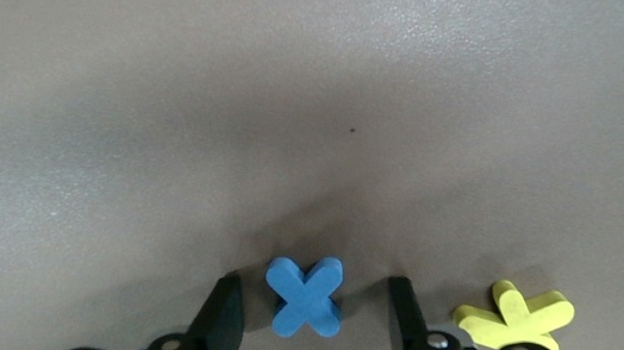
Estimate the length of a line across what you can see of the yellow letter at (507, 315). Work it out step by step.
Real span ≈ 3.1 cm
Endpoints: (461, 305), (561, 328)
Span in the image = √((561 - 461)² + (328 - 305)²) = 103 px
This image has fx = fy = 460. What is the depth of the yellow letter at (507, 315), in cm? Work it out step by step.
Depth = focal length · real span / span in the image = 460 · 3.1 / 103 = 13.8 cm
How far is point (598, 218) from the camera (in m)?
0.148
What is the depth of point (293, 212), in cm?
14.9
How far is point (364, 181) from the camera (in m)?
0.147
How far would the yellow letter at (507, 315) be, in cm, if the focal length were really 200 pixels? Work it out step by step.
Depth = focal length · real span / span in the image = 200 · 3.1 / 103 = 6.0 cm
